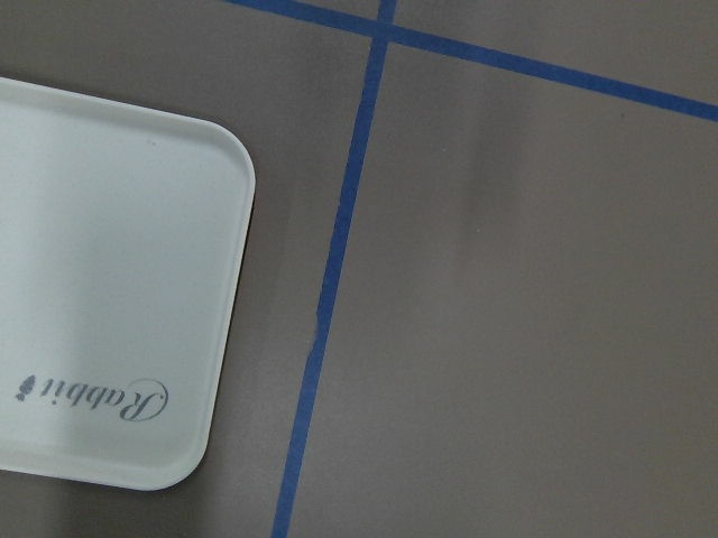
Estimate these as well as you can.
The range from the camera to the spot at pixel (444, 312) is 33.5 centimetres.
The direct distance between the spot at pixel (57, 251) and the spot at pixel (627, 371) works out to 37.3 centimetres.
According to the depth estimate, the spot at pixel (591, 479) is 35.3 centimetres from the camera.
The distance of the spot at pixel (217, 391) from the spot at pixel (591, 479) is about 25.9 centimetres.
